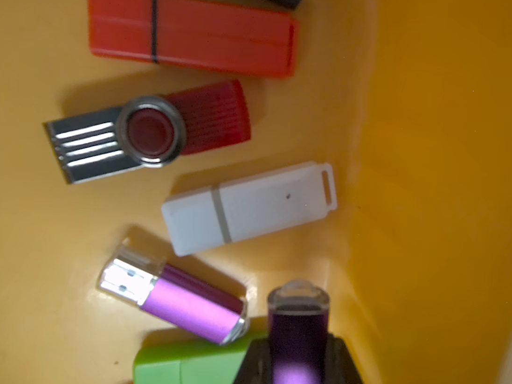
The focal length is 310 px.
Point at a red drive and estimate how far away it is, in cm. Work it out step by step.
Position in the image: (155, 27)
Edges: (89, 18), (295, 50)
Size in pixels = sqrt((295 - 89)**2 + (50 - 18)**2) = 208 px
True size ~ 5.5 cm
Depth = focal length * true size / size in pixels = 310 * 5.5 / 208 = 8.2 cm
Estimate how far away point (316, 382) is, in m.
0.082
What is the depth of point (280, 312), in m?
0.081
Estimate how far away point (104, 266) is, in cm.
10.6
